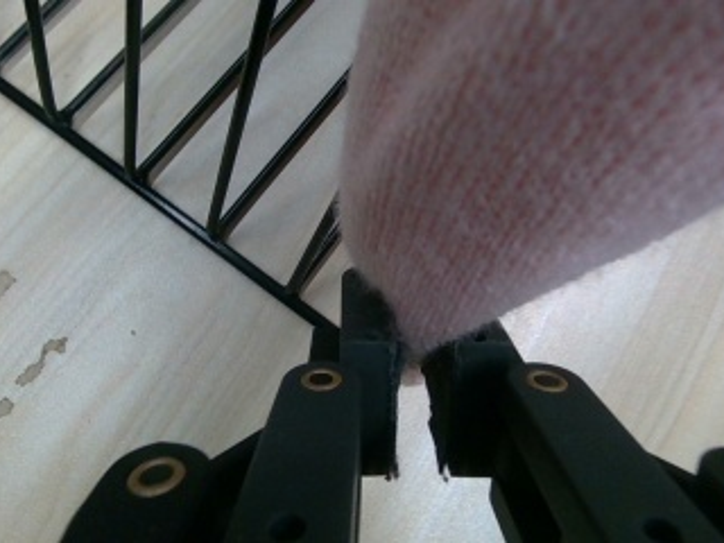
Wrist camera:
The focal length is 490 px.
- estimated depth of point x=682, y=283: 18.3 centimeters
- depth order the rack at x=132, y=121 vs point x=408, y=446 - farther: Point x=408, y=446
- depth reading for point x=288, y=28: 18.0 centimeters
- measured depth of point x=292, y=213: 16.9 centimeters
- the rack at x=132, y=121–point x=408, y=446 distance: 13.1 centimeters
- point x=292, y=213 to point x=544, y=329 dist: 9.7 centimeters
- measured depth of point x=62, y=299: 15.5 centimeters
